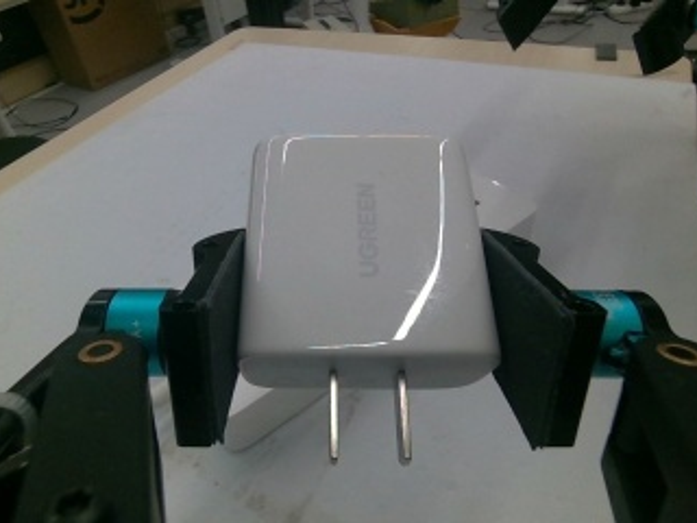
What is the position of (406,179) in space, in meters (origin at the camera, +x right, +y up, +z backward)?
(0.012, 0.018, -0.103)

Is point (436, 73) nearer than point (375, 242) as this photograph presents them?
No

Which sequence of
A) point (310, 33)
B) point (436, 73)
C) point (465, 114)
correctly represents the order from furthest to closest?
point (310, 33), point (436, 73), point (465, 114)

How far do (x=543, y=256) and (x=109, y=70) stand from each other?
2.537 m

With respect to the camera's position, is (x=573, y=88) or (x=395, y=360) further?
(x=573, y=88)

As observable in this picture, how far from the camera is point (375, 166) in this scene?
0.104 metres

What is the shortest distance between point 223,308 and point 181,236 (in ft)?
0.879

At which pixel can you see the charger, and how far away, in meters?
(364,249), 0.092 meters

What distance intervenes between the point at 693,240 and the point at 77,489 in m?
0.348

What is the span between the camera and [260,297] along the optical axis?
89mm

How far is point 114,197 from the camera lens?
0.371 m

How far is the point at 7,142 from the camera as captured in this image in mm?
954

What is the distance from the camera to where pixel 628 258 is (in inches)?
11.45

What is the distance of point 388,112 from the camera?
44.7 centimetres

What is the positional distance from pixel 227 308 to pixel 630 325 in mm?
68

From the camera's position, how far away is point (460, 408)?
0.224 metres

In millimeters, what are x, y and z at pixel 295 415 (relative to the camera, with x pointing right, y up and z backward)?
(-26, -73, -223)

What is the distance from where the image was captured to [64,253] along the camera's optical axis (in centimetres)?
32.3
